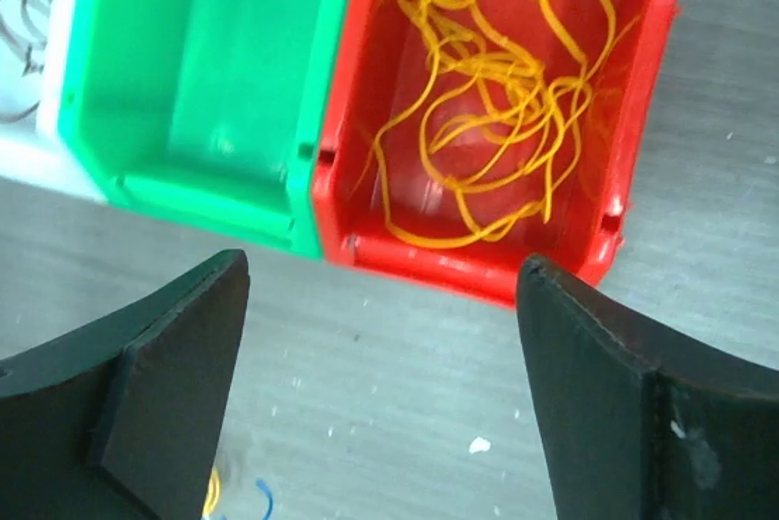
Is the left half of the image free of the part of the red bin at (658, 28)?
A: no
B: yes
B
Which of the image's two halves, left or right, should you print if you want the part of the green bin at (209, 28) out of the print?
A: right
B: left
A
